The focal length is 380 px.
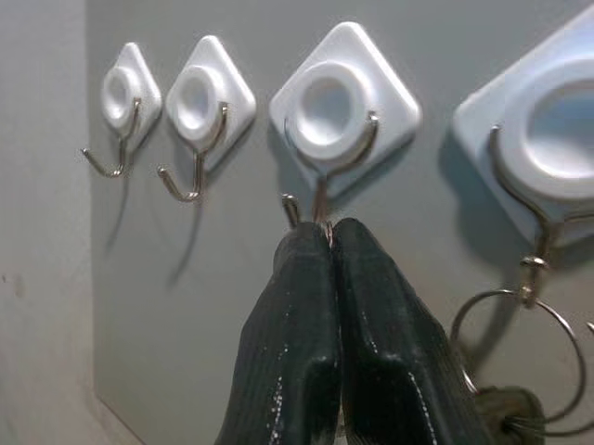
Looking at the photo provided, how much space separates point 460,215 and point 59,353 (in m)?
0.298

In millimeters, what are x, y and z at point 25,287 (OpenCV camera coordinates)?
(-222, 54, 307)

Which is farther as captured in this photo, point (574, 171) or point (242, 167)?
point (242, 167)

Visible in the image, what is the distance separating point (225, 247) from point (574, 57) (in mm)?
132

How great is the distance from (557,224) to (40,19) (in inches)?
11.69

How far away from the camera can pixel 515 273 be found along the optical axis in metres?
0.095

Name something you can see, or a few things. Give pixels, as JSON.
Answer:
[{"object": "key ring", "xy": [515, 357]}]

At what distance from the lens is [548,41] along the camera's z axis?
8.3 cm

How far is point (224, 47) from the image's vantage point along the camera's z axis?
149 millimetres

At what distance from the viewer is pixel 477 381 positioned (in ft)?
0.341

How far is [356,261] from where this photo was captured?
0.242 feet

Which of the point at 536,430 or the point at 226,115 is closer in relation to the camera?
the point at 536,430

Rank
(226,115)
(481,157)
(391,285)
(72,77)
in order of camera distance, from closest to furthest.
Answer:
(391,285) → (481,157) → (226,115) → (72,77)

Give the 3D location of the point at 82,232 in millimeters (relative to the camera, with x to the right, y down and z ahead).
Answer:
(-131, 7, 229)

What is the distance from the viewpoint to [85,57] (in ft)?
0.703

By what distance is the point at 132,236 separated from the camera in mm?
215

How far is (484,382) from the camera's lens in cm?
10.3

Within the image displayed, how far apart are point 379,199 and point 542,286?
0.158 feet
